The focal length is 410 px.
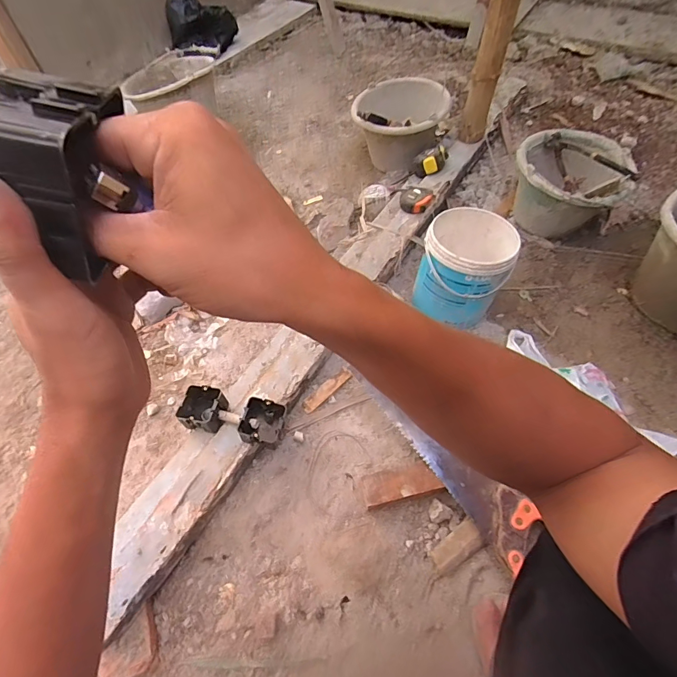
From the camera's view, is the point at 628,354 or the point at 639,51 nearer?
the point at 628,354

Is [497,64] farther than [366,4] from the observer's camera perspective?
No

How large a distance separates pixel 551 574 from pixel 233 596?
1.726 ft

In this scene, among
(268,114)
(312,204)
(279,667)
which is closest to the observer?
(279,667)

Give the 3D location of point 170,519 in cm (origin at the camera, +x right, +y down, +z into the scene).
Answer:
(-26.9, 28.7, 63.3)

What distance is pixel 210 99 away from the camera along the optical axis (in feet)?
4.240

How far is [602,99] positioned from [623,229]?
30.69 inches

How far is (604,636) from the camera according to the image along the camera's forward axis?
0.837ft

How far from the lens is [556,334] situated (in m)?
0.901

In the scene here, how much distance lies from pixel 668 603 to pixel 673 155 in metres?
1.621

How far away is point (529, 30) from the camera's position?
175.1cm

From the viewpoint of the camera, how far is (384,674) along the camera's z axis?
1.880 ft

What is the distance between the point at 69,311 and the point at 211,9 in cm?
200.2

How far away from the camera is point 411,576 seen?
640 mm

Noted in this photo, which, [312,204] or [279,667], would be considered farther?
[312,204]

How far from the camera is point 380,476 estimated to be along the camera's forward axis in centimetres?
68.2

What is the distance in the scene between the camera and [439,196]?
3.513 ft

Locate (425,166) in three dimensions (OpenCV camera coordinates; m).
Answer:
(0.221, -0.445, 1.104)

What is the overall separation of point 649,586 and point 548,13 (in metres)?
2.493

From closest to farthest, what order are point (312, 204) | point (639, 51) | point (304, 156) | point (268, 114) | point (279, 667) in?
1. point (279, 667)
2. point (312, 204)
3. point (304, 156)
4. point (268, 114)
5. point (639, 51)

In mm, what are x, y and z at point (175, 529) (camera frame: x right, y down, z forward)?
(-257, 299, 625)

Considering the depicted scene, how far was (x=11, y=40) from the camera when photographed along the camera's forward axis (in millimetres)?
1296

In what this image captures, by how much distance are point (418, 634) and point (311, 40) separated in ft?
7.136
